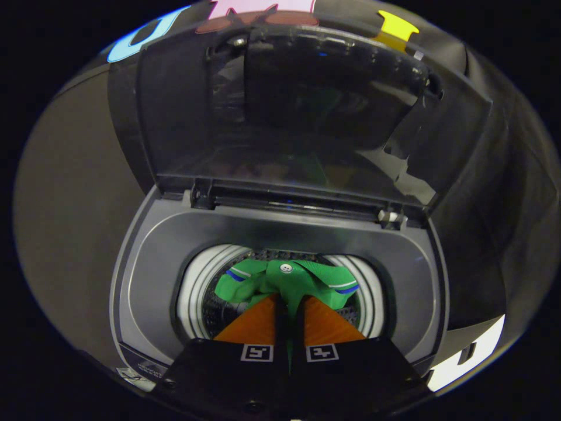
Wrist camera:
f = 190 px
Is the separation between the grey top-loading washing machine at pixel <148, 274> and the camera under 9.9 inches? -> Yep.
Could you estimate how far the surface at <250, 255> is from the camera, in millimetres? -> 246
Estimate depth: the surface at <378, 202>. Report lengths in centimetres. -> 21.6
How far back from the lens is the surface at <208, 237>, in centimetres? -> 24.0
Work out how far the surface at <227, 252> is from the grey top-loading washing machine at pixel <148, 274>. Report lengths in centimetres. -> 11.4
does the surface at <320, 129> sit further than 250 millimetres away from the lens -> Nope.
